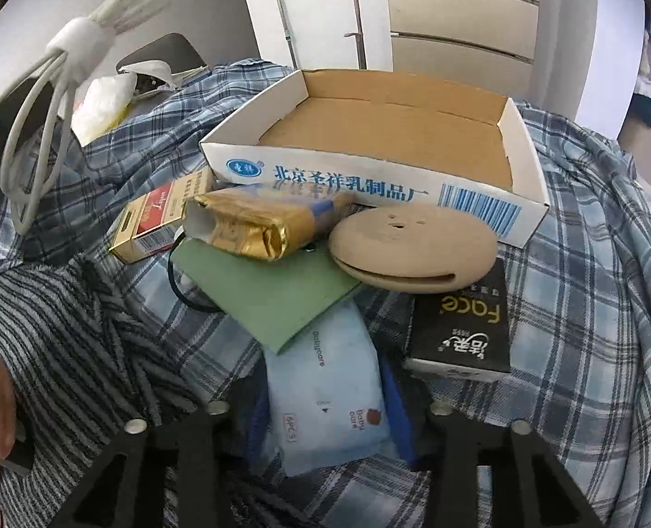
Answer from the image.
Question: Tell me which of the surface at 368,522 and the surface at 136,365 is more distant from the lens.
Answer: The surface at 136,365.

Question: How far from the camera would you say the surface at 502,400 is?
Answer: Around 0.103 meters.

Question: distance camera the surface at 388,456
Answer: Around 0.098 meters.

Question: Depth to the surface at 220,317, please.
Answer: Around 0.150 meters.

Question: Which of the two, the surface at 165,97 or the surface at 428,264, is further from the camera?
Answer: The surface at 165,97.

